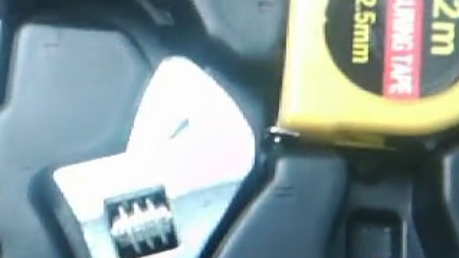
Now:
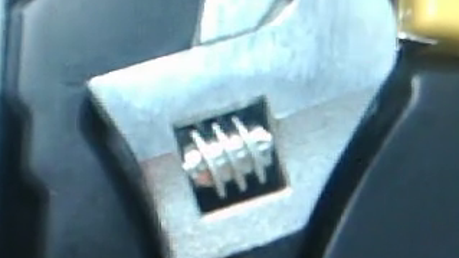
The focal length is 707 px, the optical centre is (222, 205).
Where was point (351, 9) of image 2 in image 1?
[225, 127]
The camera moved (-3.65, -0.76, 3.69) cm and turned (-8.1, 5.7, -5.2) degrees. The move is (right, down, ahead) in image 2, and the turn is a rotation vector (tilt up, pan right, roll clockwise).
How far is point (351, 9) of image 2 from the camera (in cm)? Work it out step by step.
In image 1: (225, 127)
Lens distortion: small
Without the rotation = (225, 127) rotated by (8.1, -5.7, 5.2) degrees = (166, 20)
Shift in x = 166 - 351 = -185 px
Pixels from centre = 166 - 222 = -56 px
Depth = (focal length * move right - pixels from centre * move ahead) / shift = (707 * (-3.65) - (-56) * 3.69) / (-185) = (-2580.55 - (-206.64)) / (-185) = -2373.91 / (-185) = 12.8 cm
